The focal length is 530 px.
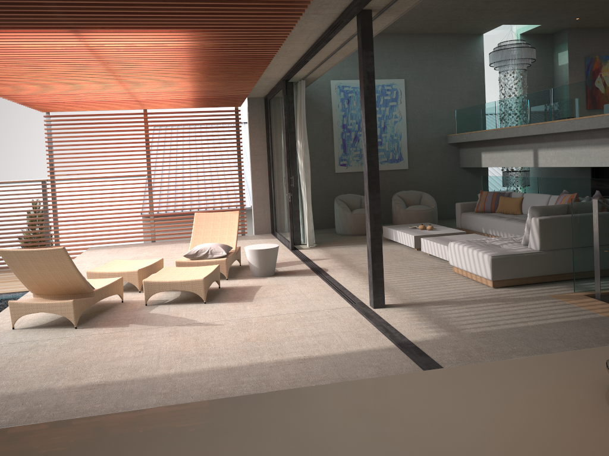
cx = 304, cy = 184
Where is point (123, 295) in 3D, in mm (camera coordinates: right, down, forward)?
(-2212, 1363, 6420)

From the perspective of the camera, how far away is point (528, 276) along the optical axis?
5.81 metres

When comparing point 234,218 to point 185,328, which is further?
point 234,218

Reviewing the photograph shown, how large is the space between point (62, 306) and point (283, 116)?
4.95 m

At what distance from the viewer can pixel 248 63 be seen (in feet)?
21.5

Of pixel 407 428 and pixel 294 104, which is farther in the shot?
pixel 294 104

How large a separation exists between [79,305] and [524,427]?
492 cm

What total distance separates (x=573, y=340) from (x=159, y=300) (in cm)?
426

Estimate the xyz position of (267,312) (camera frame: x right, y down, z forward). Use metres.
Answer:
(-0.37, 1.31, 5.38)

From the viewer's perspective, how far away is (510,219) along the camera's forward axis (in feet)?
27.8

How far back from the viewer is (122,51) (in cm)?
553

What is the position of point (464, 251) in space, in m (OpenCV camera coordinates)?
(1.90, 0.81, 6.26)

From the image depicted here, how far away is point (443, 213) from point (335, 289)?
683 cm

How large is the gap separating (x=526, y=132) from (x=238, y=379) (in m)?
7.46

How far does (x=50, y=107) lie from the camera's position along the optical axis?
9741 mm

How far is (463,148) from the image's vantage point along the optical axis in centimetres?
1211

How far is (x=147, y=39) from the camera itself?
203 inches

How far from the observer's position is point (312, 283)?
6546mm

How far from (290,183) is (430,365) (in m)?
5.53

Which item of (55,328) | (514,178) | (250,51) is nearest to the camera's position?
(55,328)

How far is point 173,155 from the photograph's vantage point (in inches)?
671

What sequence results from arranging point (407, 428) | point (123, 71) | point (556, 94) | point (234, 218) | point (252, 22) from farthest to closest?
point (556, 94), point (234, 218), point (123, 71), point (252, 22), point (407, 428)
